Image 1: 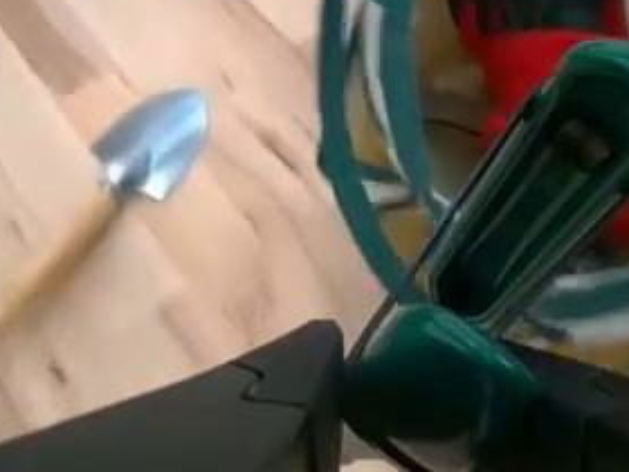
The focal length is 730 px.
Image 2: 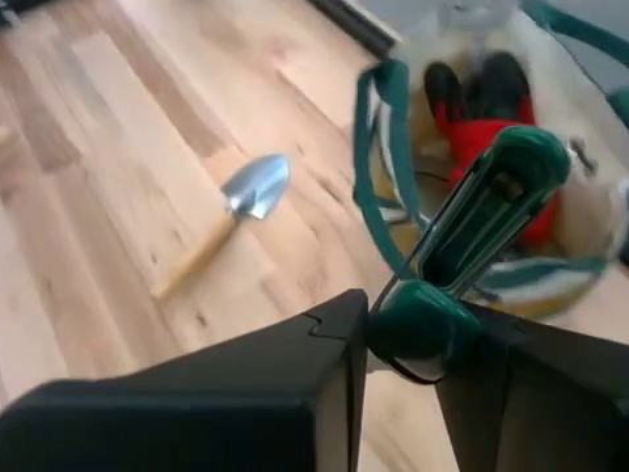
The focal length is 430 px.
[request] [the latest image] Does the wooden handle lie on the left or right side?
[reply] left
